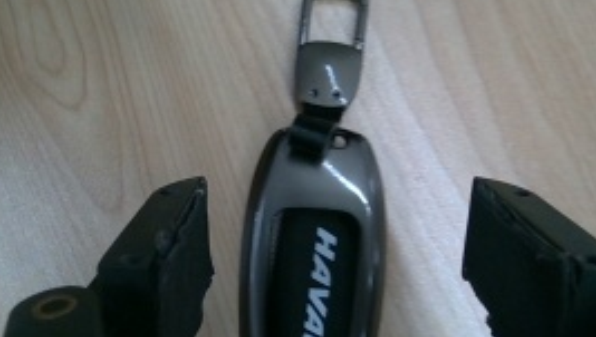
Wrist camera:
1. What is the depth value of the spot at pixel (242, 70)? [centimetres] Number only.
15.9
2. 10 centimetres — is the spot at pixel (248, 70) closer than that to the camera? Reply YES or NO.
NO
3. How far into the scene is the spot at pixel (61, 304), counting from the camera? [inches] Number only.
2.6
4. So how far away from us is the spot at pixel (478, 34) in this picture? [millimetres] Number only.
159
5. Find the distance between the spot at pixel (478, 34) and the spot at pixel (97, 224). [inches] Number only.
5.4
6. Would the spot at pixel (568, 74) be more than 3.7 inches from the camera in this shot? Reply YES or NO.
YES
